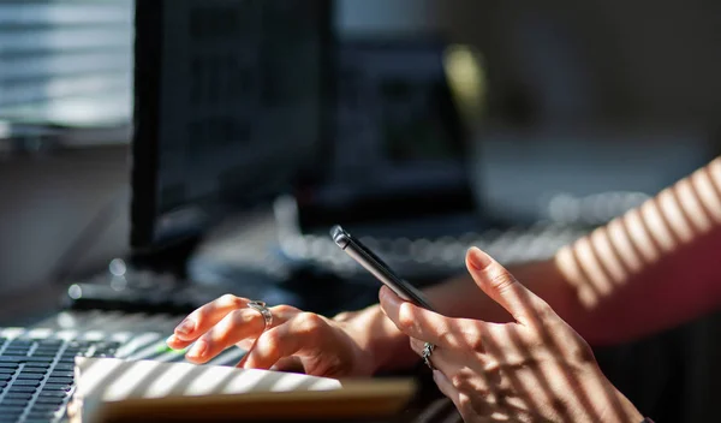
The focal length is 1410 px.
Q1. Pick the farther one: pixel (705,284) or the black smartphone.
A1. Pixel (705,284).

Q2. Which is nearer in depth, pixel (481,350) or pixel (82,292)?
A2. I'd say pixel (481,350).

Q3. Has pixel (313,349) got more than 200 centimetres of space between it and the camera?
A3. no

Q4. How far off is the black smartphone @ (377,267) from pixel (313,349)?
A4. ~10.0 centimetres

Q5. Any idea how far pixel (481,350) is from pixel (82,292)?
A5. Close to 51.2 centimetres.

